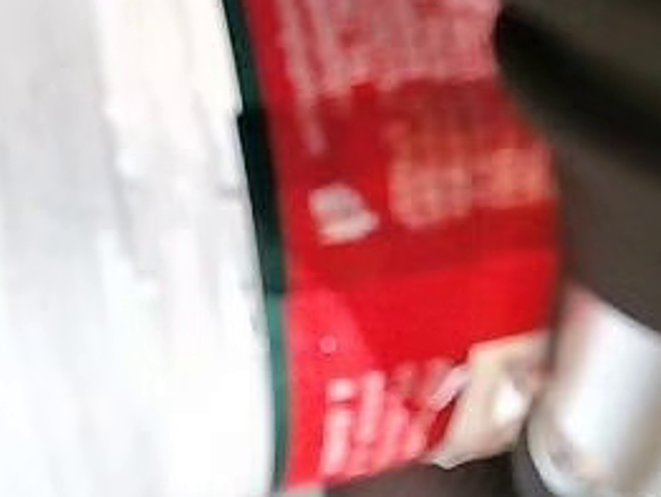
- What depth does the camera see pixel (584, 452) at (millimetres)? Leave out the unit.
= 85
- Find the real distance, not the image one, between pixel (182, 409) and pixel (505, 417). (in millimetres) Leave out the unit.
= 37
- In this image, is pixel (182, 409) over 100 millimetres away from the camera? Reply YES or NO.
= NO
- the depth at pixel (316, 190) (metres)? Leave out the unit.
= 0.071
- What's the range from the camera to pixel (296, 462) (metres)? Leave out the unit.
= 0.081
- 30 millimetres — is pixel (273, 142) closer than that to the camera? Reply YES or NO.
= NO
